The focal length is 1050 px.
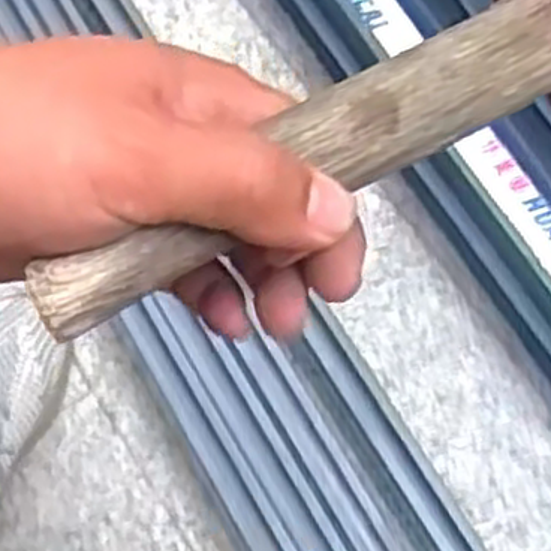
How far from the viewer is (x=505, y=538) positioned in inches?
32.27

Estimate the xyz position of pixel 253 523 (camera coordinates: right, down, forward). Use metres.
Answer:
(-0.015, 0.180, 0.756)

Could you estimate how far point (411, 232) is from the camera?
2.947ft

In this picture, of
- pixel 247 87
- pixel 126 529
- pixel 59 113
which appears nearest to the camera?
pixel 59 113

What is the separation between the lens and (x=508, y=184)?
0.838 meters

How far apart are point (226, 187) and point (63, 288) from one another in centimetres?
5.0

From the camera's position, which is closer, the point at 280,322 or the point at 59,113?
the point at 59,113

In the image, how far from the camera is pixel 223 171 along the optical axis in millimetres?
274

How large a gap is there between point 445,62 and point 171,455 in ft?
1.792

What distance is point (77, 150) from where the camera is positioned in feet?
0.866

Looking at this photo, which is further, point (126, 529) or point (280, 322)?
point (126, 529)

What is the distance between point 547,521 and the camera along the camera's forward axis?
824 millimetres

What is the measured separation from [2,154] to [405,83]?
0.399ft

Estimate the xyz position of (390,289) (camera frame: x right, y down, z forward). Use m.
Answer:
(0.092, 0.013, 0.884)

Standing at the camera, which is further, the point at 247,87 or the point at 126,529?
the point at 126,529

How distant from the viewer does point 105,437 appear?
2.634 feet

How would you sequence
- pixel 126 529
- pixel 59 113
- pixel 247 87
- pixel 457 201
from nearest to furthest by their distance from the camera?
pixel 59 113 → pixel 247 87 → pixel 126 529 → pixel 457 201

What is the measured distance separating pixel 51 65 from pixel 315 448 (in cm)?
53.9

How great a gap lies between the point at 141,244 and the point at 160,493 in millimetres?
545

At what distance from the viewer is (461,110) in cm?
32.5

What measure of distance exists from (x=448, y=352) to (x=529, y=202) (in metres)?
0.132

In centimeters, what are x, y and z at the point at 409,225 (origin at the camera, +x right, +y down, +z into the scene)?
(10.9, -4.0, 89.8)

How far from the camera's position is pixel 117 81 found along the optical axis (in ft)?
0.910
